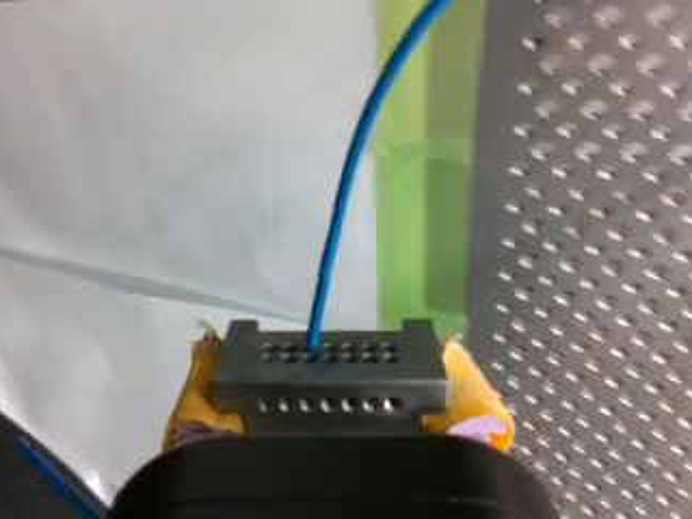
Which lies at a shorter distance from the camera: the spot at (364, 191) or the spot at (96, 468)? The spot at (364, 191)
Is it the spot at (65, 435) or the spot at (582, 442) that's farther from the camera? The spot at (65, 435)
camera to the spot at (584, 165) longer than camera to the spot at (40, 113)? No
In this picture, how far from the camera is the spot at (171, 342)? 0.470 metres
What is the Euclidean distance between the spot at (171, 342) and the spot at (65, 435)? 0.203 metres
Based on this photo, what's the distance between the spot at (40, 113) and the spot at (96, 468)? 0.351 metres
